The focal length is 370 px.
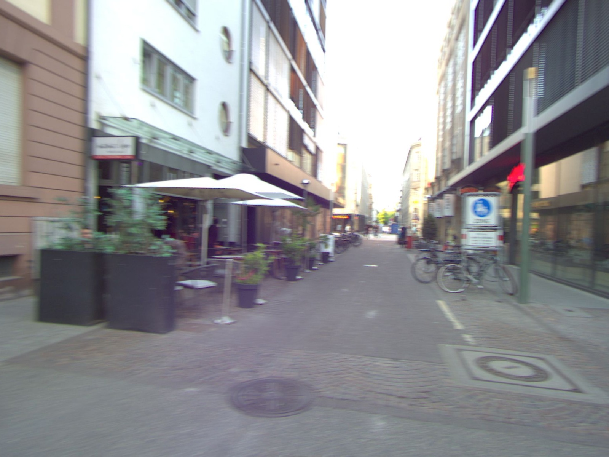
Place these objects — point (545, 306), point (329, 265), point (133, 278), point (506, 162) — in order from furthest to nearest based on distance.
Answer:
point (506, 162)
point (329, 265)
point (545, 306)
point (133, 278)

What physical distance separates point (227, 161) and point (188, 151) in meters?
3.04

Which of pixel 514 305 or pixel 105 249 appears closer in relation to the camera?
pixel 105 249

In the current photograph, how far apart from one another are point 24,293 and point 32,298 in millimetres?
352

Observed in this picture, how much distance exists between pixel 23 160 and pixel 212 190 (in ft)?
12.6

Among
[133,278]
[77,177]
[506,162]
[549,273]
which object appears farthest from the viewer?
[506,162]

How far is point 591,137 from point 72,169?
43.1 feet

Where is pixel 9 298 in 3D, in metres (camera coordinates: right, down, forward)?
(-5.09, 1.17, 6.42)

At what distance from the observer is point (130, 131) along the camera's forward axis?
9560mm

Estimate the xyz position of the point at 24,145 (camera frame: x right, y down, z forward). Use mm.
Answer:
(-5072, -1446, 6768)

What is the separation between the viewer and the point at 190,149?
12224 millimetres

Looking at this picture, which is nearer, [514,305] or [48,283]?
[48,283]

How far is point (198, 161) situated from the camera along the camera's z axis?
1311 centimetres

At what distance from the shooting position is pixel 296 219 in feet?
61.2

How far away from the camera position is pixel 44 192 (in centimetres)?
712

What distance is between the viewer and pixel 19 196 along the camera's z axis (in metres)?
6.65

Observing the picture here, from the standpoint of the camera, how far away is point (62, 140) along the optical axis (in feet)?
24.7

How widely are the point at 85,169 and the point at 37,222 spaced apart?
5.02 ft

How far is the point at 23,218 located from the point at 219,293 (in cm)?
377

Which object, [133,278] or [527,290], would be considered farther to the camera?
[527,290]

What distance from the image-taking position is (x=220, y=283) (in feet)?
28.9

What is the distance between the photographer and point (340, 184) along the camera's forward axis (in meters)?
71.8

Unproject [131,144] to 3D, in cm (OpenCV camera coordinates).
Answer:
(-370, -172, 800)
